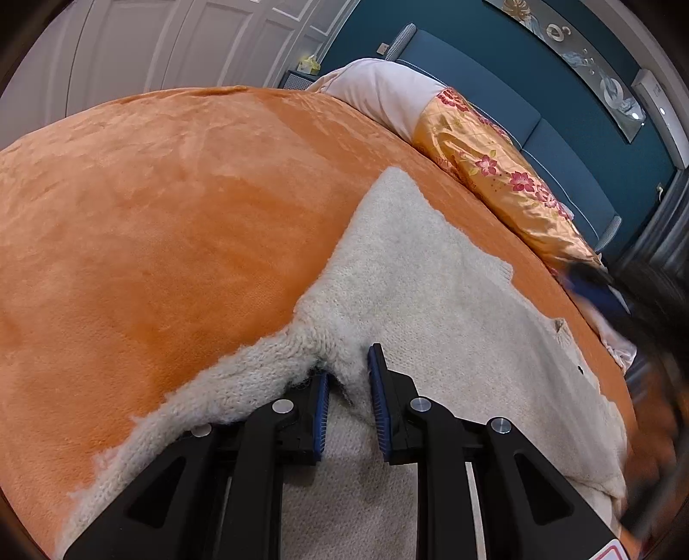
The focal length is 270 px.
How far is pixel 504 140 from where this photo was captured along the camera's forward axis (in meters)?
0.594

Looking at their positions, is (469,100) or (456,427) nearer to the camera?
(456,427)

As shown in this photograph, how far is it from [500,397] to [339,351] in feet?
0.400

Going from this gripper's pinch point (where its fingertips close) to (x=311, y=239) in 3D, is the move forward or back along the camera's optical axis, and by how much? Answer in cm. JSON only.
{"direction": "forward", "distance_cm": 2.4}

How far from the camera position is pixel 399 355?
12.4cm

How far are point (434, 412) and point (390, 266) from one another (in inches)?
3.57

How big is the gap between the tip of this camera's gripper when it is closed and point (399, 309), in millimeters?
38

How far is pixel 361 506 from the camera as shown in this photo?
7.4cm

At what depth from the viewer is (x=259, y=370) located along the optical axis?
8.5 cm

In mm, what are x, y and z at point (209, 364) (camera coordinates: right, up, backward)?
(-48, -27, -82)

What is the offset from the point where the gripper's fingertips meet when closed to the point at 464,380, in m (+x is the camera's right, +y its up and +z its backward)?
(0.068, -0.018, -0.005)

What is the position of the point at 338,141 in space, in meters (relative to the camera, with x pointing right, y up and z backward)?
(-0.011, 0.202, -0.326)

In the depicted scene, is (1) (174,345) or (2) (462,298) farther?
(2) (462,298)

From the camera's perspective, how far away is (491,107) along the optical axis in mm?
1069

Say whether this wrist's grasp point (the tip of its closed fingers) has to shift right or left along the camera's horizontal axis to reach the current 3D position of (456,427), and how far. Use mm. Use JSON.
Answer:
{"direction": "right", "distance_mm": 32}

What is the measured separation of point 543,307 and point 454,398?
1.120 ft

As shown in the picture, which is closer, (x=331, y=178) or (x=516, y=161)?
(x=331, y=178)

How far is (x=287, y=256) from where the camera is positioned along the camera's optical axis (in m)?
0.136

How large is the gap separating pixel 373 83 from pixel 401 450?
2.713 ft

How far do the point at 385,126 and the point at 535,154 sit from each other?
3.729 feet

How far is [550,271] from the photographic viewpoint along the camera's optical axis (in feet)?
2.054

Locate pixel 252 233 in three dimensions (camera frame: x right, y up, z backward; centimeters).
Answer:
(-5.0, 2.9, -13.3)

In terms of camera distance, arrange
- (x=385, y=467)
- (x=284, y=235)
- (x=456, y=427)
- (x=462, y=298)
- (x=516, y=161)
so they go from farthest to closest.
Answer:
(x=516, y=161) → (x=462, y=298) → (x=284, y=235) → (x=385, y=467) → (x=456, y=427)

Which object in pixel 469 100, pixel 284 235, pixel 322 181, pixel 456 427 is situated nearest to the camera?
pixel 456 427

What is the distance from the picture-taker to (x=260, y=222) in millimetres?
142

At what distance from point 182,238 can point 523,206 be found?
773mm

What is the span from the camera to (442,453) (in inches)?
2.18
